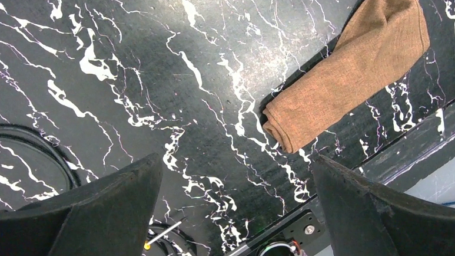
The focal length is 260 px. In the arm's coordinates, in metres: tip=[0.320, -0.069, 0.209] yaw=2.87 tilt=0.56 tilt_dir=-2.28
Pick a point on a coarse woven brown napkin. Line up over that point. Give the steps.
Coarse woven brown napkin: pixel (383, 43)
Where the gripper would land: (199, 85)
Error right in the image: about 0.236 m
Error up in the image: about 0.052 m
Image right, in the arm's axes = (cos(yaw), sin(yaw)) = (cos(2.87), sin(2.87)) = (-0.963, 0.268)
Image up, in the arm's axes = (-sin(yaw), cos(yaw)) = (-0.268, -0.963)
Move = error right * image right + error up * image up = 0.236 * (-0.963, 0.268) + 0.052 * (-0.268, -0.963) = (-0.241, 0.013) m
Goal = tip + move = (0.320, -0.069) + (-0.241, 0.013) = (0.079, -0.056) m
Length of the move = sqrt((-0.241)^2 + 0.013^2) = 0.241 m
Lined up to begin with (within 0.02 m)? 0.241 >= 0.02, so no
